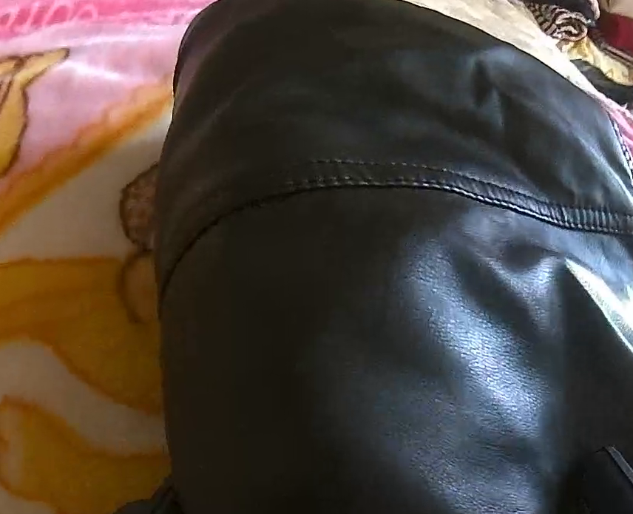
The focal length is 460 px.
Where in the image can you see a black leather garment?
(398, 302)

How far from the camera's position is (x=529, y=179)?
129 mm

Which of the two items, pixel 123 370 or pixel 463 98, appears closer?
pixel 463 98

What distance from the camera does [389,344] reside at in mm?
87

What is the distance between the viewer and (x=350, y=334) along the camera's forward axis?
0.282ft

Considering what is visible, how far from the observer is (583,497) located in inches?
3.36

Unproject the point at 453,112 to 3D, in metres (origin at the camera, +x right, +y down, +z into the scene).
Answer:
(0.039, -0.045, 0.129)

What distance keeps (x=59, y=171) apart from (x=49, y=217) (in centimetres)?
3.7

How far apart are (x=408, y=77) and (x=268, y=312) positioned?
8.5 centimetres

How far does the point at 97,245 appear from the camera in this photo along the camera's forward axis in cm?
19.7

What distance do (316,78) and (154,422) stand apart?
12.6cm

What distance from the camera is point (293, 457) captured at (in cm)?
7.4

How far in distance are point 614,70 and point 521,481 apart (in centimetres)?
169.9

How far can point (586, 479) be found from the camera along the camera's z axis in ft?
0.282

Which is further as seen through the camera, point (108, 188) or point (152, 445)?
point (108, 188)

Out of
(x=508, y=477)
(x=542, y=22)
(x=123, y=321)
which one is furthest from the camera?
(x=542, y=22)

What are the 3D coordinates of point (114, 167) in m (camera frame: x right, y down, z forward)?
(-0.113, -0.052, 0.234)

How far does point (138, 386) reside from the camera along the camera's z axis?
0.159m
